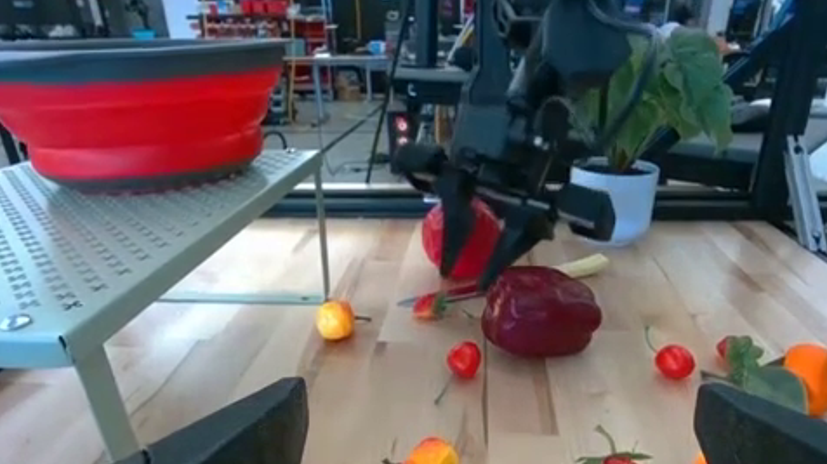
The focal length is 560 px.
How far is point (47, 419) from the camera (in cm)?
36.8
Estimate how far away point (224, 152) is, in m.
0.374
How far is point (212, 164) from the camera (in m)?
0.371
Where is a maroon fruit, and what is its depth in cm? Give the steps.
Location: (541, 311)
Edges: (483, 311), (600, 311)
Apparent size = 600 - 483 = 117 px
Physical size: about 8.8 cm
Distance = focal length * physical size / apparent size = 560 * 8.8 / 117 = 42.1 cm
